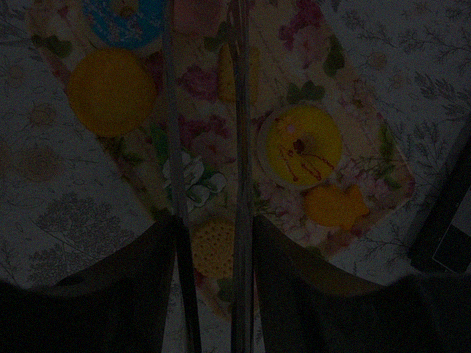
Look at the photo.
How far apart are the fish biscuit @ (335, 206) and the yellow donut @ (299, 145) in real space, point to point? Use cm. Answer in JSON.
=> {"estimate_cm": 6.4}
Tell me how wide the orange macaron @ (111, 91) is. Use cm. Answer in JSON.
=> {"estimate_cm": 6.1}
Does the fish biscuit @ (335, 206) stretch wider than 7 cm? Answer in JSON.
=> {"estimate": false}
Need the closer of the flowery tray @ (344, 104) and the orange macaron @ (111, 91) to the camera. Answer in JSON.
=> {"estimate": "orange macaron"}
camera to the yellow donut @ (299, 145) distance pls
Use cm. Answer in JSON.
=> {"estimate_cm": 24.6}
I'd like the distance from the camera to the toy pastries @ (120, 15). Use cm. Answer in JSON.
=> {"estimate_cm": 23.2}
